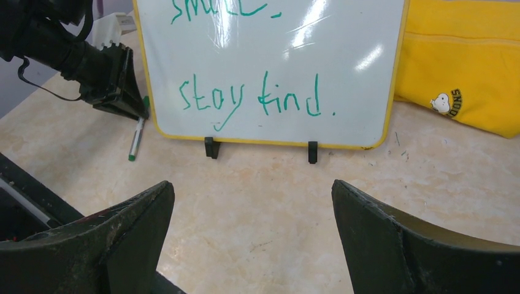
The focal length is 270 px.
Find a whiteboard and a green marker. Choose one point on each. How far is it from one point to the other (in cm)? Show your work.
Whiteboard: at (271, 70), depth ~ 35.6 cm
Green marker: at (138, 134), depth ~ 47.2 cm
Offset across the image ~ 24.7 cm
Depth offset = 47.2 - 35.6 = 11.6 cm
Total distance = sqrt(offset across the image**2 + depth offset**2) = sqrt(24.7**2 + 11.6**2) = 27.3 cm
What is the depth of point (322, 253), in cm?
33.4
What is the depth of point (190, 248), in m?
0.361
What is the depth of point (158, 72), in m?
0.388
